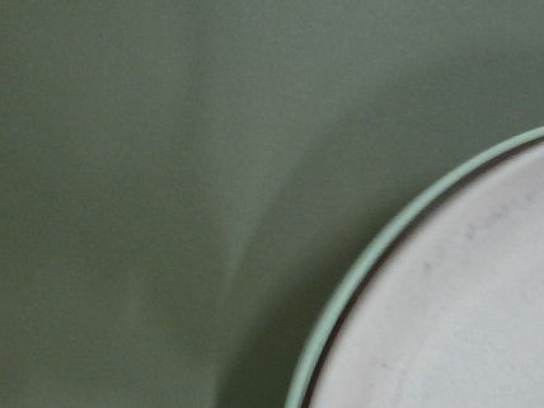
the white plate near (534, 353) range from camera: 8.0 in
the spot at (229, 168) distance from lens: 7.2 in
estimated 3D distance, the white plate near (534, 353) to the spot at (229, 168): 4.9 in
